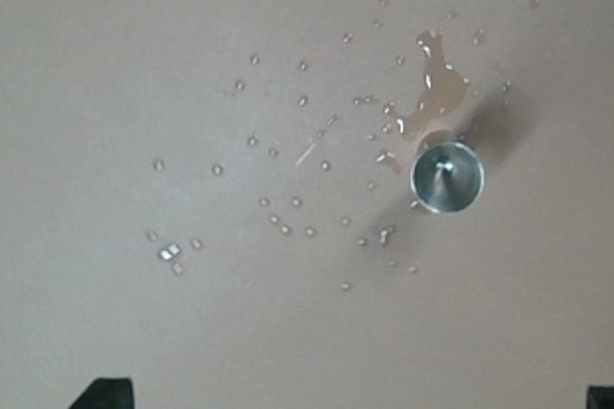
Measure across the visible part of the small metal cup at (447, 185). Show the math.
Actual size ≈ 4.8 cm
Edge pixels: (447, 141), (447, 212)
Size in pixels = 212 − 141 = 71 px
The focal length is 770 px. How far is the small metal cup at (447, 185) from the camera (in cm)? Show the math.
Depth = focal length × actual size / size in pixels = 770 × 4.8 / 71 = 52.1 cm
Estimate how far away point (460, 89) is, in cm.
61.6
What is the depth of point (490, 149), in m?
0.62
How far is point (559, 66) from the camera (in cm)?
61.3
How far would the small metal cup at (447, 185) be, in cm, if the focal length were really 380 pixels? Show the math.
Depth = focal length × actual size / size in pixels = 380 × 4.8 / 71 = 25.7 cm
